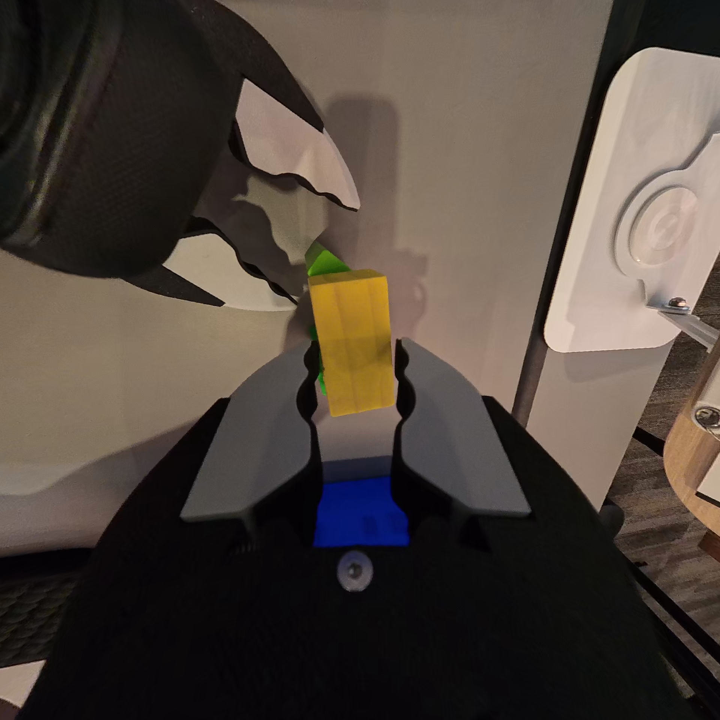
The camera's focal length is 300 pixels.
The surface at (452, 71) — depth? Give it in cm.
approx. 20 centimeters
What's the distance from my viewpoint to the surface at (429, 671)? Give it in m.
approx. 0.04 meters
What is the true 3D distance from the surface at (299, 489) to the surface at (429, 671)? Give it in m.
approx. 0.04 meters
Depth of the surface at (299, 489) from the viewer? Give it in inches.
approx. 3 inches
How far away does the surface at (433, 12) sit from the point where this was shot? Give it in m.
approx. 0.18 meters
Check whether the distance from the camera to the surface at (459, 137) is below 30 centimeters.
yes
